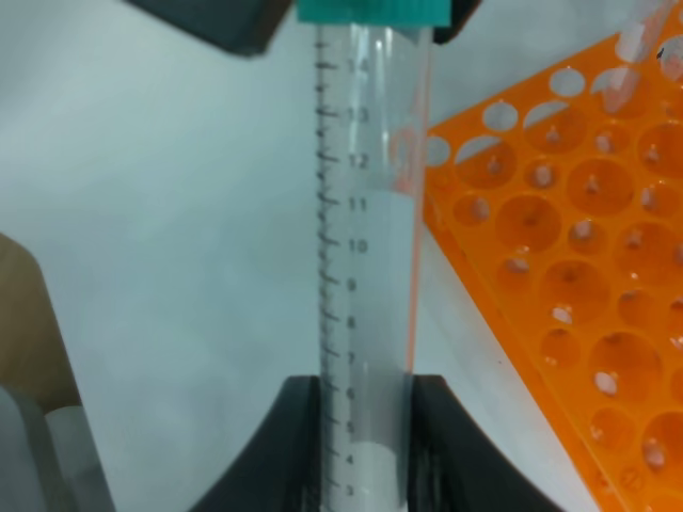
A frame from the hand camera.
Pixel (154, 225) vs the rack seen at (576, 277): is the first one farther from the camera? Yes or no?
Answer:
Yes.
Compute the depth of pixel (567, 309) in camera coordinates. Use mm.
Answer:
245 mm.
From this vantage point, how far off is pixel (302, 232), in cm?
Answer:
32.3 cm.
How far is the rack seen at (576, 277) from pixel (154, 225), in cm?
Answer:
20.2 cm.
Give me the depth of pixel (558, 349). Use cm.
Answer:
24.1 cm.
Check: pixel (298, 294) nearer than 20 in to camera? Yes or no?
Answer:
Yes.
